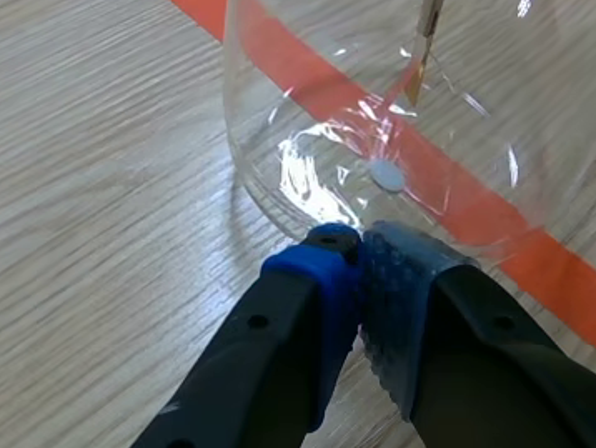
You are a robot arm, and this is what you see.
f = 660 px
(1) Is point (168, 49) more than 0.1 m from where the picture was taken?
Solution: yes
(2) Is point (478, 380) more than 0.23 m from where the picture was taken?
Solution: no
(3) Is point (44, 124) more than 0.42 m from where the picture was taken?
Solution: no
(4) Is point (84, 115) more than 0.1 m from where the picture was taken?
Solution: yes
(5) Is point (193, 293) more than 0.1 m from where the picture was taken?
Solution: yes
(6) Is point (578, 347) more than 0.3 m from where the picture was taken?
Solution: no
